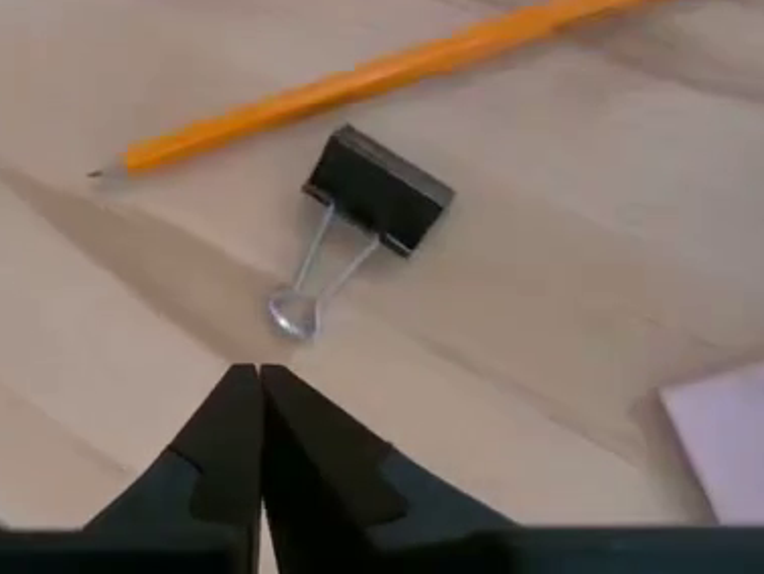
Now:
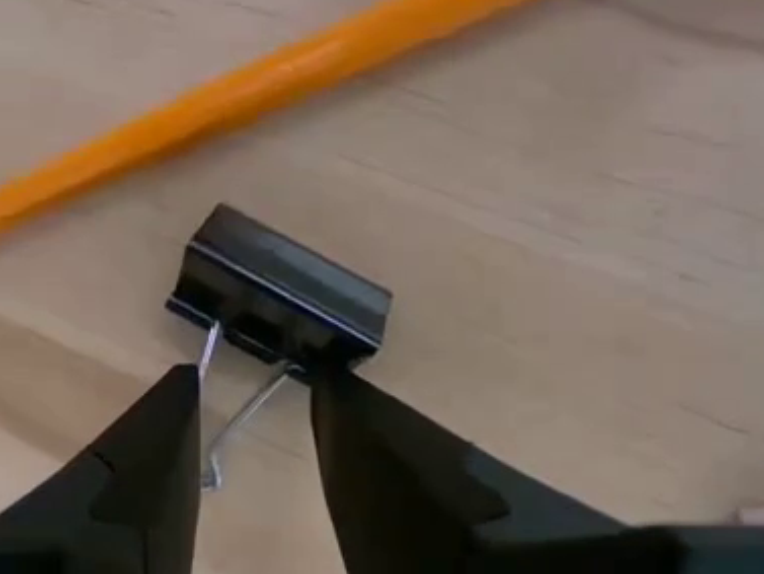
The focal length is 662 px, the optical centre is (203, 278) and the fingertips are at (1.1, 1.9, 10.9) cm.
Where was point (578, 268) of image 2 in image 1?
[565, 208]
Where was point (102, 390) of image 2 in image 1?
[231, 282]
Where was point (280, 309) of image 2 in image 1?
[376, 200]
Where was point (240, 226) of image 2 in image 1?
[358, 139]
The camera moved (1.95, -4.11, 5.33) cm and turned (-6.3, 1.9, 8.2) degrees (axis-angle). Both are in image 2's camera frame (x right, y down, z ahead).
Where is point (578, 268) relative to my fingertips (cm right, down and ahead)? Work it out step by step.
Same point in image 1: (565, 208)
Lens distortion: small
Without the rotation = (565, 208) rotated by (6.3, -1.9, -8.2) degrees = (526, 85)
Disparity in y = 85 − 268 = -183 px
Pixels from centre = 85 − 278 = -193 px
Depth = (focal length × move down − pixels from centre × move ahead) ÷ disparity = (662 × (-4.11) − (-193) × 5.33) ÷ (-183) = (-2720.82 − (-1028.69)) ÷ (-183) = -1692.13 ÷ (-183) = 9.2 cm
Right of the camera = (x − centre x) × depth ÷ focal length = (578 − 203) × 9.2 ÷ 662 = 5.2 cm
Down from the camera = (y − centre y) × depth ÷ focal length = (268 − 278) × 9.2 ÷ 662 = -0.1 cm
From the fingertips = (right, down, depth) − fingertips = (5.2, -0.1, 9.2) − (1.1, 1.9, 10.9) = (4.1, -2.0, -1.7) cm
Between the fingers? no
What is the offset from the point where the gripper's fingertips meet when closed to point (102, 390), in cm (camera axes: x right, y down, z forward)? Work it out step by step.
Same point in image 1: (231, 282)
Lens distortion: small
Without the rotation = (231, 282) rotated by (6.3, -1.9, -8.2) degrees = (204, 207)
Disparity in y = 207 − 390 = -183 px
Pixels from centre = 207 − 278 = -71 px
Depth = (focal length × move down − pixels from centre × move ahead) ÷ disparity = (662 × (-4.11) − (-71) × 5.33) ÷ (-183) = (-2720.82 − (-378.43)) ÷ (-183) = -2342.39 ÷ (-183) = 12.8 cm
Right of the camera = (x − centre x) × depth ÷ focal length = (102 − 203) × 12.8 ÷ 662 = -2.0 cm
Down from the camera = (y − centre y) × depth ÷ focal length = (390 − 278) × 12.8 ÷ 662 = 2.2 cm
From the fingertips = (right, down, depth) − fingertips = (-2.0, 2.2, 12.8) − (1.1, 1.9, 10.9) = (-3.1, 0.3, 1.9) cm
Between the fingers? no
